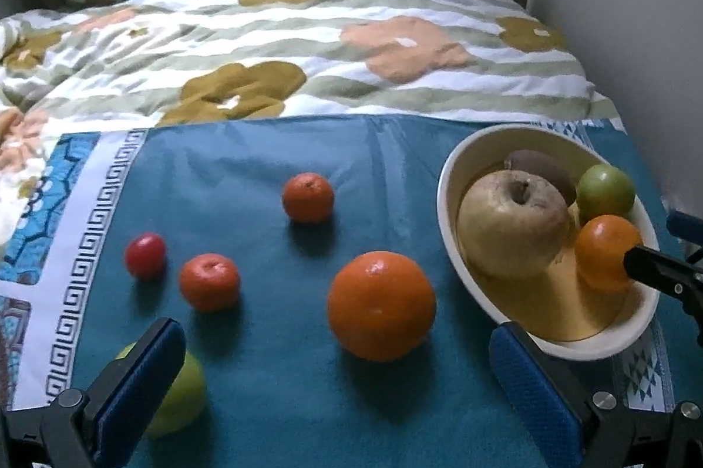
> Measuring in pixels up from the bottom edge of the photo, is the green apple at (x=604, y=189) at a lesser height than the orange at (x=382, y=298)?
No
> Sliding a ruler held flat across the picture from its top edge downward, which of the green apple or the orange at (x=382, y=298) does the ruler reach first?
The green apple
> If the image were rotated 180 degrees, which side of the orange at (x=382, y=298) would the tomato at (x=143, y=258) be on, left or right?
Right
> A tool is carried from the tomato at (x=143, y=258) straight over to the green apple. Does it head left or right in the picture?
Right
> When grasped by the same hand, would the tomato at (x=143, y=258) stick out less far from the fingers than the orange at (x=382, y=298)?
Yes
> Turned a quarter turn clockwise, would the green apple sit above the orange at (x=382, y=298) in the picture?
No
